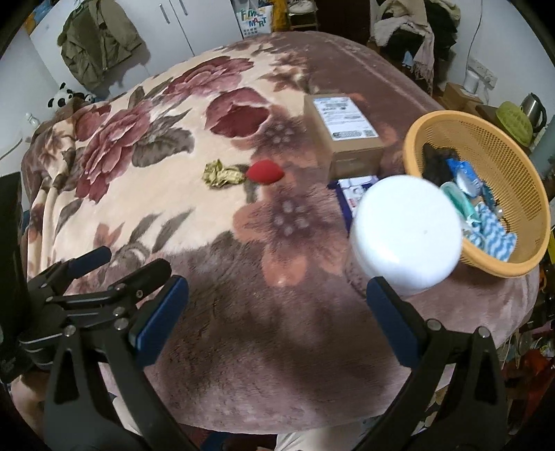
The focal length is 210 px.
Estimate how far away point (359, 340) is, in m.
0.212
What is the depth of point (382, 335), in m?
0.207
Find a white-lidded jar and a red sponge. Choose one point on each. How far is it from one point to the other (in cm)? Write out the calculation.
White-lidded jar: at (405, 238), depth ≈ 13.2 cm
Red sponge: at (264, 171), depth ≈ 32.9 cm
Offset in the image plane ≈ 14.2 cm
Depth offset = 32.9 − 13.2 = 19.7 cm
Straight-line distance = √(offset in the image plane² + depth offset²) = √(14.2² + 19.7²) = 24.3 cm
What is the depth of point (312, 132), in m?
0.355
